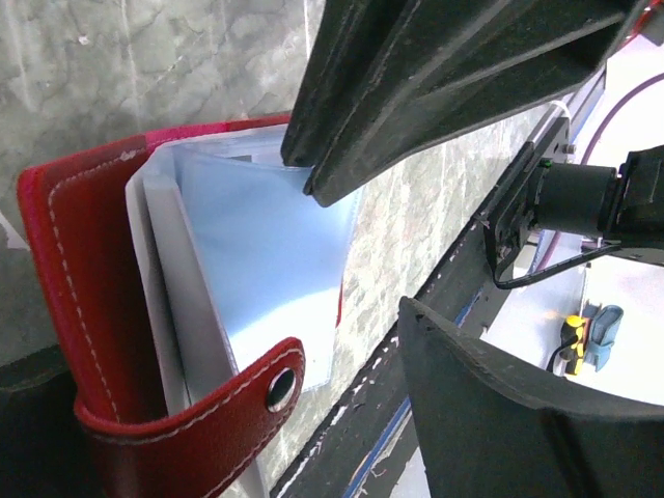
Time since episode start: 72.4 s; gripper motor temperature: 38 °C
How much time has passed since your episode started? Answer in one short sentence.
72.4 s have passed since the episode started.
Need depth of pixel (43, 78) from the camera. (in mm) Digits only.
108
Please tell me the depth of the light-blue sheet near (280, 260) as seen from the camera. (in mm) Digits only.
129
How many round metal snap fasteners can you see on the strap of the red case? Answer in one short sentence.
There is one round metal snap fastener visible on the strap.
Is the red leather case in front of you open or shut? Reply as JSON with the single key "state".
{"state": "open"}
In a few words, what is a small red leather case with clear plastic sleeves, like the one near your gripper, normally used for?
Holding cards
camera to pixel (391, 65) longer than camera to pixel (532, 246)? Yes or no?
No
